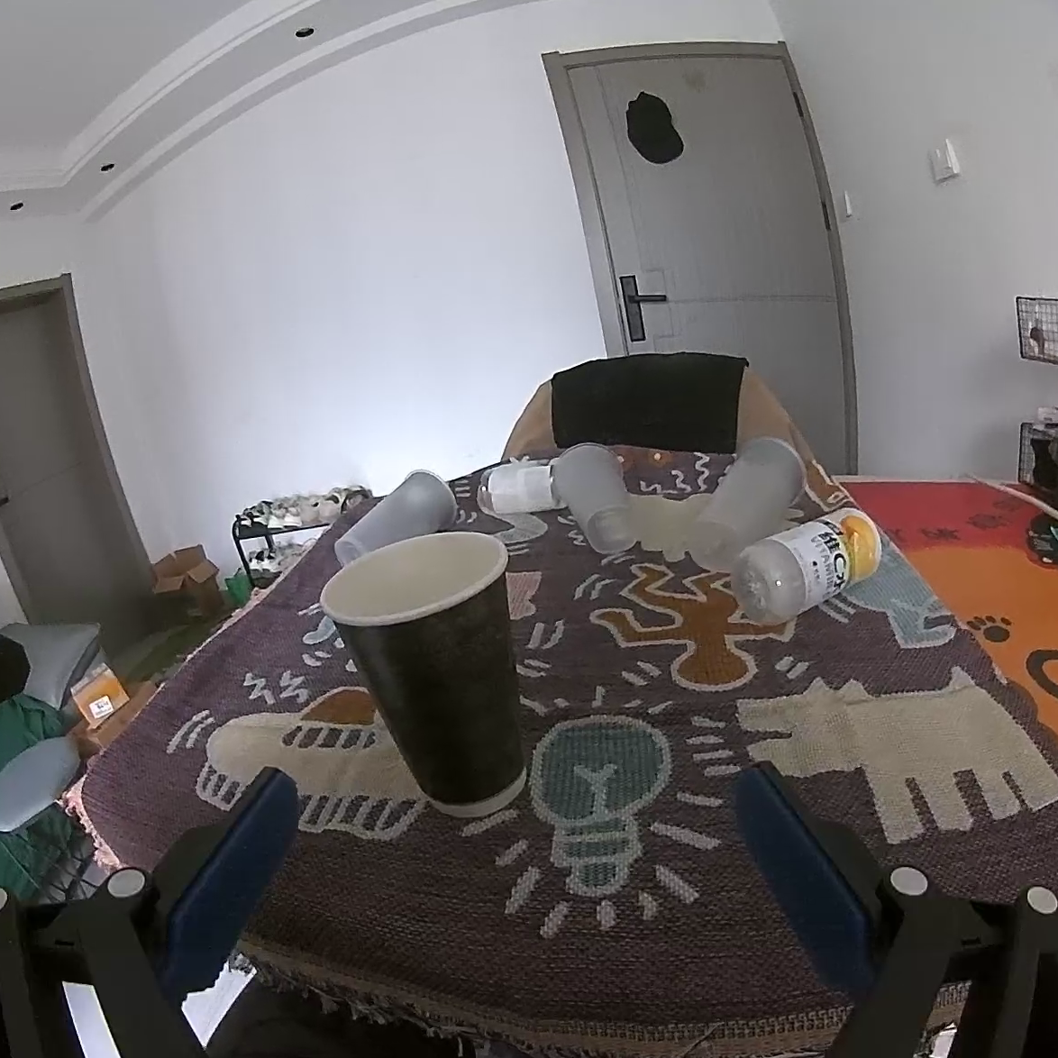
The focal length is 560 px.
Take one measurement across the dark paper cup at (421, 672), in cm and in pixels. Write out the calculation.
Real size ≈ 14.2 cm
Edge pixels: (410, 539), (433, 805)
Size in pixels = √((433 − 410)² + (805 − 539)²) = 267 px
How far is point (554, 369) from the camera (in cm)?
184.0
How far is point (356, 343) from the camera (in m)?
1.914
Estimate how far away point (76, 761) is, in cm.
104.9
